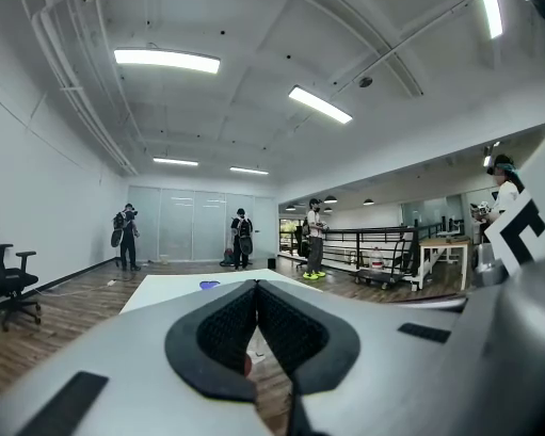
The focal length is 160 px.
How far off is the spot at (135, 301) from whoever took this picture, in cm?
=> 49.7
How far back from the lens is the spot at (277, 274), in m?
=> 1.118
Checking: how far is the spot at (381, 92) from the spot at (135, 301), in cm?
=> 417.1
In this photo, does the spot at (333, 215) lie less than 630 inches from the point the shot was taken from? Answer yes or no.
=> yes
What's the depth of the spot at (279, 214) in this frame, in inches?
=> 248.5
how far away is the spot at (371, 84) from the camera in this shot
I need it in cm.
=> 213.6
